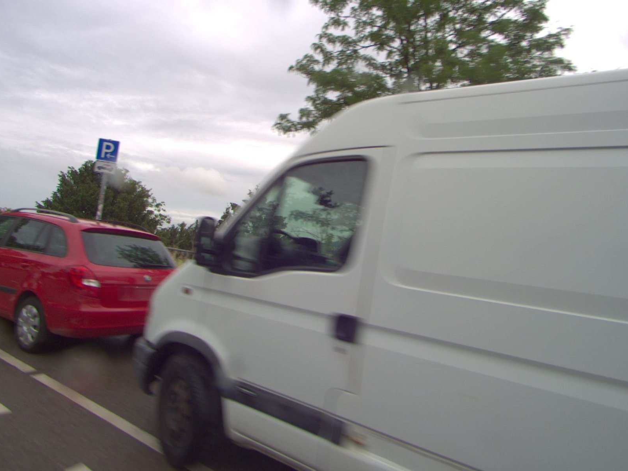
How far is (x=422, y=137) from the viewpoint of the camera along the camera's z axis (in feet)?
6.56

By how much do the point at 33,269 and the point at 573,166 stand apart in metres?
4.95

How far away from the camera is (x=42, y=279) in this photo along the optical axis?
4.11 m

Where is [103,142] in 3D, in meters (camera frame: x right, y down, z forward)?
(-4.11, -1.75, 7.54)

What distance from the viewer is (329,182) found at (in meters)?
2.35

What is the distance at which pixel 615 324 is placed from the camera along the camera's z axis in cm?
145

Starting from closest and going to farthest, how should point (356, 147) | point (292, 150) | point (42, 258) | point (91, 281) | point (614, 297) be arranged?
1. point (614, 297)
2. point (356, 147)
3. point (292, 150)
4. point (91, 281)
5. point (42, 258)

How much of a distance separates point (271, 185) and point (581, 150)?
1577 mm

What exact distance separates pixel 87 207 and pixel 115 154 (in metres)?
15.9

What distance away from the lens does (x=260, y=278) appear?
2316mm

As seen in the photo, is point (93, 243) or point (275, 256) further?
point (93, 243)

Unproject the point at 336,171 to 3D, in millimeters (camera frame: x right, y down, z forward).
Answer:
(137, -385, 2444)

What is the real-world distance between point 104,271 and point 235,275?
2442 mm

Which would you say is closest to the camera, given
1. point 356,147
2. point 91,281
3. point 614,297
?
point 614,297

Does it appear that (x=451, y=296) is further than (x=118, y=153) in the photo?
No

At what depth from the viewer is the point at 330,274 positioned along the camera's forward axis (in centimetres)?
206

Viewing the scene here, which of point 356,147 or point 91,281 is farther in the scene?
point 91,281

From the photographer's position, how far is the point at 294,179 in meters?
2.37

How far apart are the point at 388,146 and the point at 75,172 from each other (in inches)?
963

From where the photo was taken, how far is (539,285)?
5.22ft

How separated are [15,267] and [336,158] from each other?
423 cm

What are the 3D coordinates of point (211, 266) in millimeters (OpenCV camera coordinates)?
(-653, 191, 2454)

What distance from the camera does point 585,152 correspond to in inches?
64.9
